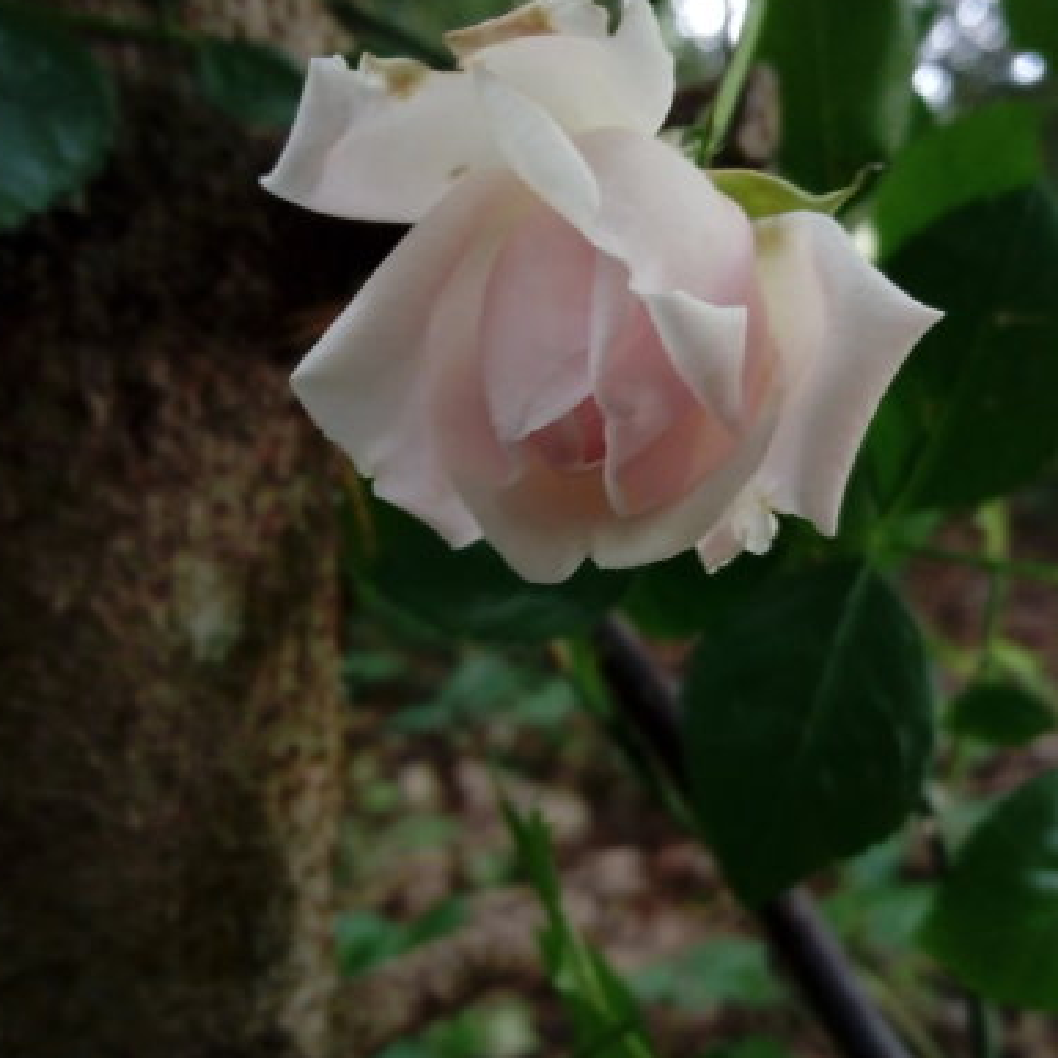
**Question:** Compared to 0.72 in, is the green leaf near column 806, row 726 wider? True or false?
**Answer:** True.

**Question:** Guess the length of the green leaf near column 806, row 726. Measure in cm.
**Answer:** Roughly 4.4 cm.

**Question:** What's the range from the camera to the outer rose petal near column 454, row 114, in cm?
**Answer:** I'd estimate 16.0 cm.

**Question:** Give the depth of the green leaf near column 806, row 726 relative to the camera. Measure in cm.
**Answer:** I'd estimate 22.0 cm.

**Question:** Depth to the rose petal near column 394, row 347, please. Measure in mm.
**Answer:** I'd estimate 165 mm.

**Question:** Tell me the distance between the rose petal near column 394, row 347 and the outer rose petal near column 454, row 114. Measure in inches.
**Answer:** It's about 0.9 in.

